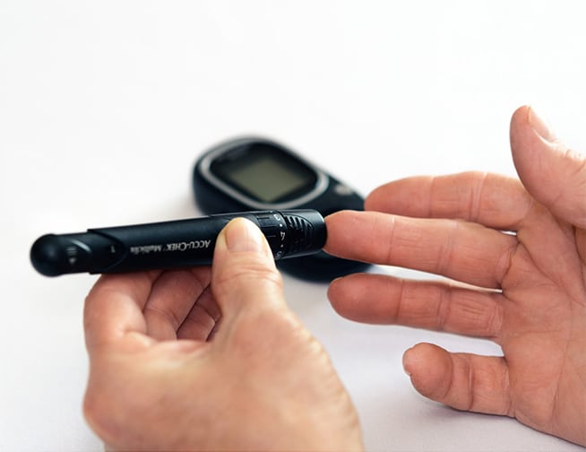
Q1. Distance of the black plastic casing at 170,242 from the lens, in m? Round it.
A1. 0.41 m from the camera.

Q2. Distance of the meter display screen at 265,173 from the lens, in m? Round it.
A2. 0.55 m from the camera.

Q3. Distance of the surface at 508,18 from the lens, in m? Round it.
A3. 0.68 m from the camera.

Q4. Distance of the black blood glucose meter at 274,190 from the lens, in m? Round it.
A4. 0.54 m from the camera.

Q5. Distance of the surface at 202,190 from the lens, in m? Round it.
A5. 0.54 m from the camera.

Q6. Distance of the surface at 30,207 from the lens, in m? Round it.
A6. 0.55 m from the camera.

